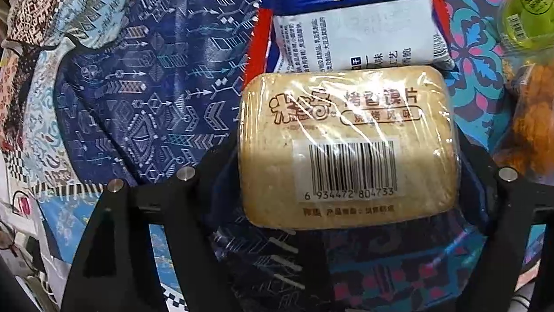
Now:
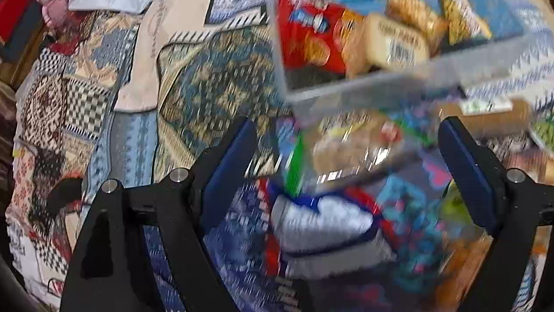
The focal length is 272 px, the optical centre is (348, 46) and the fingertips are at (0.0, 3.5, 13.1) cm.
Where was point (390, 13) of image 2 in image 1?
out of view
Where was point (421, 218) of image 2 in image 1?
[476, 31]
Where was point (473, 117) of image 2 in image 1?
out of view
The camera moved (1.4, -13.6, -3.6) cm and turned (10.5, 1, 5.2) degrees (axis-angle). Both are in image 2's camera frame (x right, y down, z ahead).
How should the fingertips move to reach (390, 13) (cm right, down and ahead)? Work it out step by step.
In image 1: out of view, so can't triangulate
Depth by eye ≈ 29.8 cm
Right of the camera = (x − centre x) × depth ÷ focal length = (390 − 348) × 29.8 ÷ 272 = 4.6 cm
Down from the camera = (y − centre y) × depth ÷ focal length = (13 − 46) × 29.8 ÷ 272 = -3.6 cm
From the fingertips = (right, down, depth) − fingertips = (4.6, -3.6, 29.8) − (0.0, 3.5, 13.1) = (4.6, -7.1, 16.7) cm
Between the fingers? no
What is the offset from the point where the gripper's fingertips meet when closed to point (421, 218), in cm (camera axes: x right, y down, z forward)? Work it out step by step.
In image 1: (476, 31)
Lens distortion: too large to triangulate
Depth by eye ≈ 19.3 cm
Right of the camera ≈ 6.3 cm
Down from the camera ≈ 14.8 cm
From the fingertips = (right, down, depth) − fingertips = (6.3, 14.8, 19.3) − (0.0, 3.5, 13.1) = (6.3, 11.3, 6.2) cm
Between the fingers? no
